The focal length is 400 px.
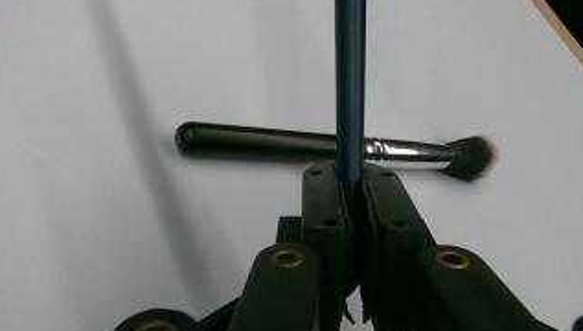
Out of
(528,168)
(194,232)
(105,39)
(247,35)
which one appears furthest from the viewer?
(528,168)

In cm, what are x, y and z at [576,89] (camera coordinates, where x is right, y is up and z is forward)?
(22.6, 6.1, 30.6)

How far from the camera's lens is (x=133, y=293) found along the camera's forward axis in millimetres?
116

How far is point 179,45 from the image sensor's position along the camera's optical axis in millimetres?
166

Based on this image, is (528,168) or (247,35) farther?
(528,168)

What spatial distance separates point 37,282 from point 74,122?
0.052 m

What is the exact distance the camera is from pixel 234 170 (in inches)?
5.85

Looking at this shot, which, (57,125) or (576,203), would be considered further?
(576,203)

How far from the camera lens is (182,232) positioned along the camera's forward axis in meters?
0.130

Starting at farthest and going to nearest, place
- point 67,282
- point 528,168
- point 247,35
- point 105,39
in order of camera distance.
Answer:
point 528,168 → point 247,35 → point 105,39 → point 67,282

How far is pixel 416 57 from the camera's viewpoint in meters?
0.232

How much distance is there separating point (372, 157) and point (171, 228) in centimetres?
8.4

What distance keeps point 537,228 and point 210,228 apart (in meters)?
0.175

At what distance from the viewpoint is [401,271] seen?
0.074 metres

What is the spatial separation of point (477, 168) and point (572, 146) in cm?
13.1

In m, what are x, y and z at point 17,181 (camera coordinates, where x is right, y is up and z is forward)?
(-0.079, -0.005, 0.119)

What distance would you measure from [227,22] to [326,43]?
5.1 cm

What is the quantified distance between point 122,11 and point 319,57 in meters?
0.088

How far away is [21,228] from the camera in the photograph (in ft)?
0.372

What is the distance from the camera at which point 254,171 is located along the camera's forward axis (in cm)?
15.2

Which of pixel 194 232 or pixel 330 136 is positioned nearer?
pixel 194 232

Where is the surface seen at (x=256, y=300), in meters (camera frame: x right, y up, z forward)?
(-0.005, -0.020, 0.059)

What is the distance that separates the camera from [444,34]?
0.849 feet
